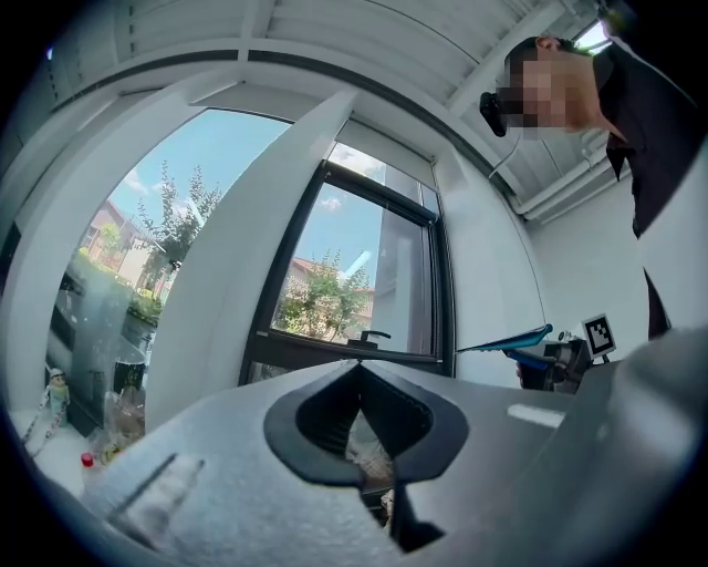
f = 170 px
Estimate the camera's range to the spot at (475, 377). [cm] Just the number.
50.8
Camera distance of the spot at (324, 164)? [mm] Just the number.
693
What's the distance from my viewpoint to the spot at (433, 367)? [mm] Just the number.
609
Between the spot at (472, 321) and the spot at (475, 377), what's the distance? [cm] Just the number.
22.0
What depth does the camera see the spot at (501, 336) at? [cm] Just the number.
46.2
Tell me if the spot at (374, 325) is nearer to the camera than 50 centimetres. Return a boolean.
false
